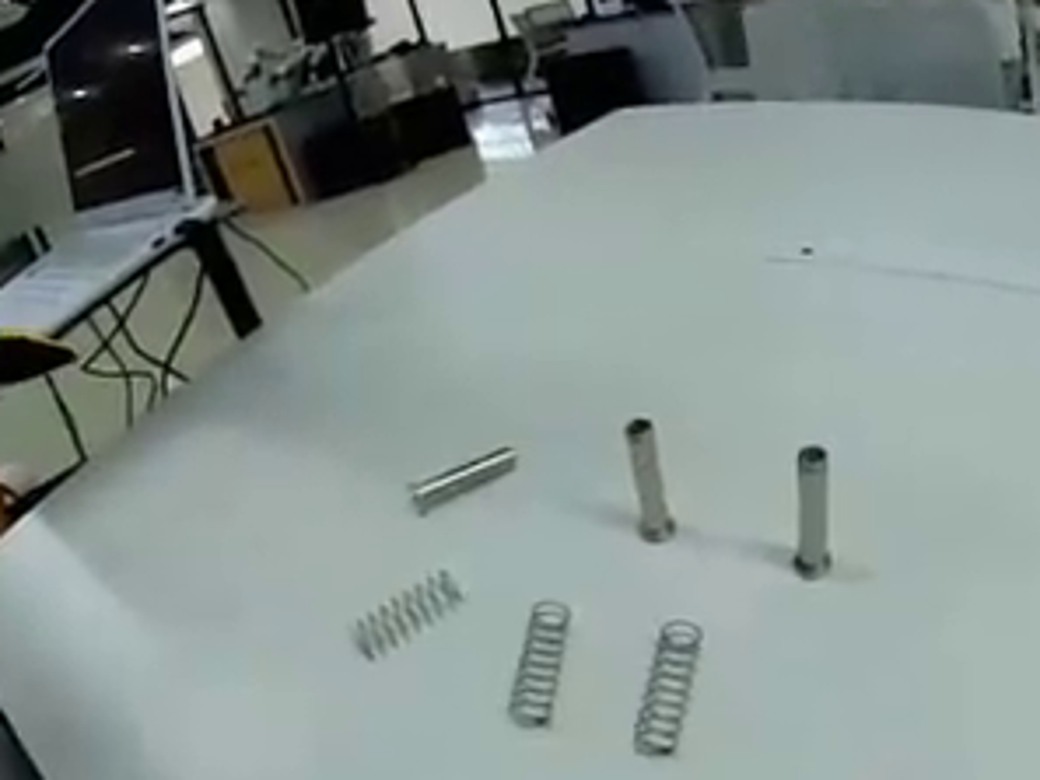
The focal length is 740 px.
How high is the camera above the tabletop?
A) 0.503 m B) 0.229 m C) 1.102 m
B
